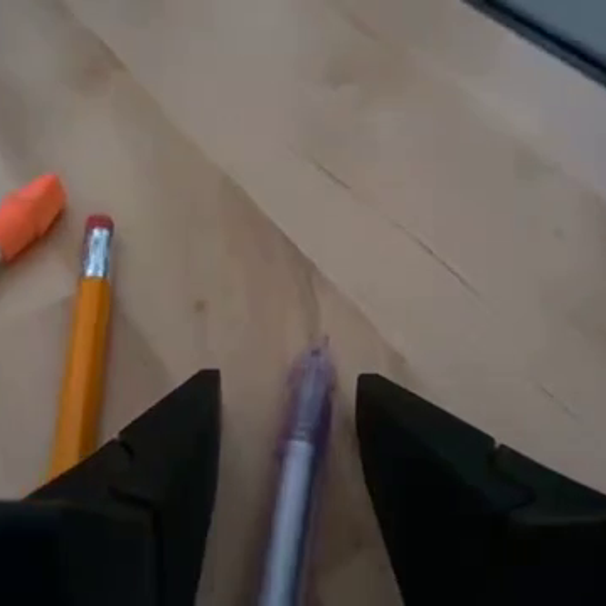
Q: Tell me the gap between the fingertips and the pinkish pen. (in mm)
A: approximately 15 mm
